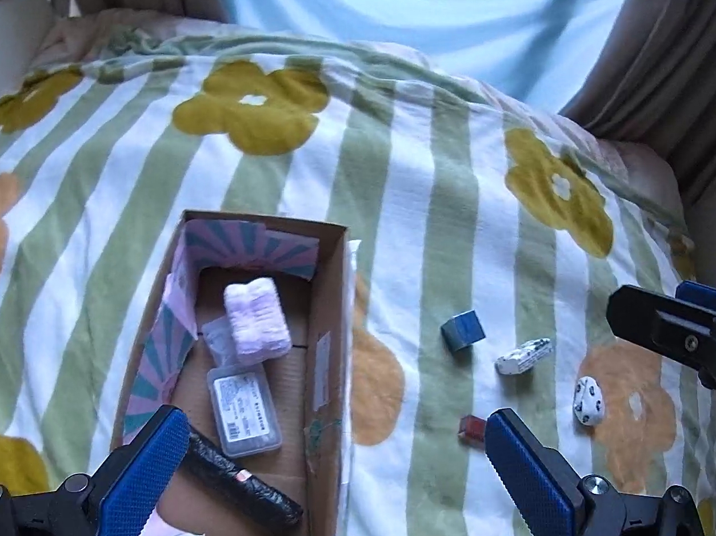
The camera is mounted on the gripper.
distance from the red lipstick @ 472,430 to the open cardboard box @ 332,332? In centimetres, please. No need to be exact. ~20 centimetres
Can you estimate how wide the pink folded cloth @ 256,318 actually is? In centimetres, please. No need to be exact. Something like 5 centimetres.
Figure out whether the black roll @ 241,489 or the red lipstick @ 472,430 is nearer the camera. The black roll is nearer.
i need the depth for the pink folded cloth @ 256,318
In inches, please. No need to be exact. Depth: 13 inches.
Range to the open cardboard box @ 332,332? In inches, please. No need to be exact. Its depth is about 12 inches.
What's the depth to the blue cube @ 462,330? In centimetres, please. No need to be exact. Estimated at 39 centimetres.
